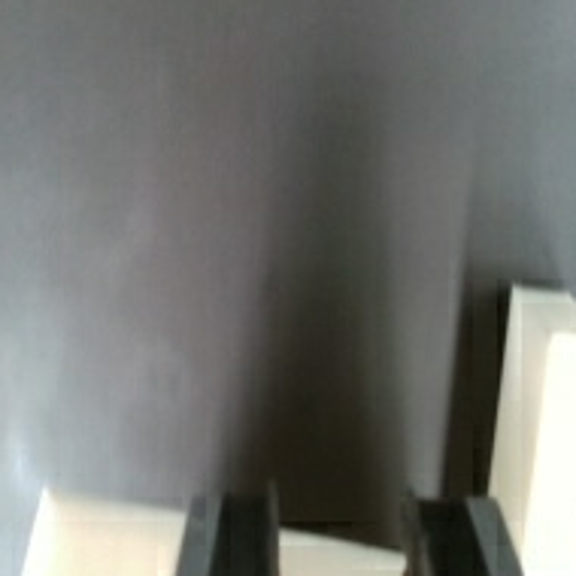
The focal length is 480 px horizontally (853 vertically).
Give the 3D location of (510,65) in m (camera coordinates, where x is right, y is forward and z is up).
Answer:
(0.074, 0.155, 0.041)

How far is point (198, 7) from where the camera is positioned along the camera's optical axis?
0.156 metres

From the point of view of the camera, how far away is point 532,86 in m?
0.156

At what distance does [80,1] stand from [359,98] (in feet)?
0.302

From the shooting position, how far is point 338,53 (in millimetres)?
157

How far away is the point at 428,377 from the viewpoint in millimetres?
175

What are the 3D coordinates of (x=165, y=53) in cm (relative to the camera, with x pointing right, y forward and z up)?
(-4.0, 15.9, 4.3)

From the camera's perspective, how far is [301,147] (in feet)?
0.532

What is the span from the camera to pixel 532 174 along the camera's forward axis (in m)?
0.161

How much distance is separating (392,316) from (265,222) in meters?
0.049

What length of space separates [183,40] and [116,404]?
0.079 m

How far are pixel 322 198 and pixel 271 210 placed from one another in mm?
18

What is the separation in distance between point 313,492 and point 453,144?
8.8 centimetres

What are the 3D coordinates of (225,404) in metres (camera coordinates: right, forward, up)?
(-0.023, 0.179, -0.024)

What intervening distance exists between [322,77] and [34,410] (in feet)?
0.412

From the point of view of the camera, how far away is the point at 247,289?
171 millimetres

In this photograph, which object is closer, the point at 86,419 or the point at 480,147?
the point at 480,147

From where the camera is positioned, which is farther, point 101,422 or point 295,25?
point 101,422

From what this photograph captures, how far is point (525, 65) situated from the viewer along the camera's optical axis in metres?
0.155

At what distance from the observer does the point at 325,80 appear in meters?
0.158

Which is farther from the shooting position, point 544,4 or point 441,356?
point 441,356
